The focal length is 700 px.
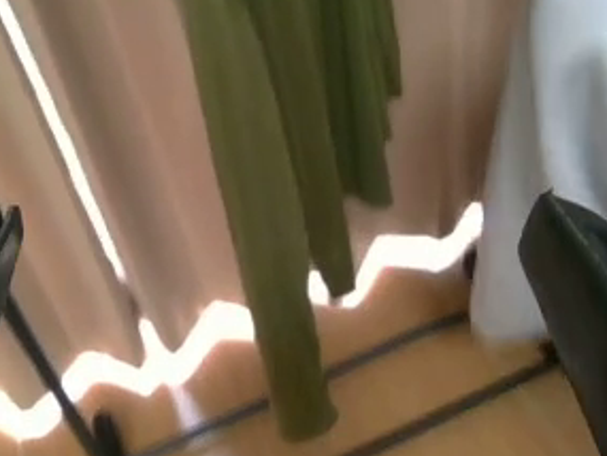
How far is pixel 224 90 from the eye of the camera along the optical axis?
1.647 ft

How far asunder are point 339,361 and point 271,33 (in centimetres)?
75.3

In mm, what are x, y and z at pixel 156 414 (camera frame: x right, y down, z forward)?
(-260, 328, 1195)

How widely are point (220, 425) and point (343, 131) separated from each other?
62.9 cm

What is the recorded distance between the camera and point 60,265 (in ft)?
3.541

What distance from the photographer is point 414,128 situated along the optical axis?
1146 mm

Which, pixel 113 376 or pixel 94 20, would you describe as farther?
pixel 113 376

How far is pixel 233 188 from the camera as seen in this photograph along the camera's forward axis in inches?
22.09

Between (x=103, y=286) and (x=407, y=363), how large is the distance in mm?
518

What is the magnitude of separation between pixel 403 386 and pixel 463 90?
1.576ft

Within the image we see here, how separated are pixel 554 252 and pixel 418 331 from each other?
1080 mm

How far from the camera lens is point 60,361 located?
48.21 inches

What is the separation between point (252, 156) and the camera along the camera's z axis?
1.794 feet

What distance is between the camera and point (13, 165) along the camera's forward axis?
0.941 m

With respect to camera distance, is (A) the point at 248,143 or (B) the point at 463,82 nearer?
(A) the point at 248,143

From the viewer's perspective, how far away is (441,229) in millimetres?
1321

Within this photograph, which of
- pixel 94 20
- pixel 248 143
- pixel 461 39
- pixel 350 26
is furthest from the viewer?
pixel 461 39

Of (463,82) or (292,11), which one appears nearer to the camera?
(292,11)

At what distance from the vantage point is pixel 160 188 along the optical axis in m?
1.067

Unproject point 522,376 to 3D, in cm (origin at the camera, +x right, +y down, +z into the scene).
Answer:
(34.2, 23.4, 113.9)

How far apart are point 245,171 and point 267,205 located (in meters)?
0.043

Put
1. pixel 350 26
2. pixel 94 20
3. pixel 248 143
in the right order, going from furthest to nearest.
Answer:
pixel 94 20
pixel 350 26
pixel 248 143

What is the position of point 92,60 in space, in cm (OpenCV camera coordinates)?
(-27.4, -21.8, 88.1)
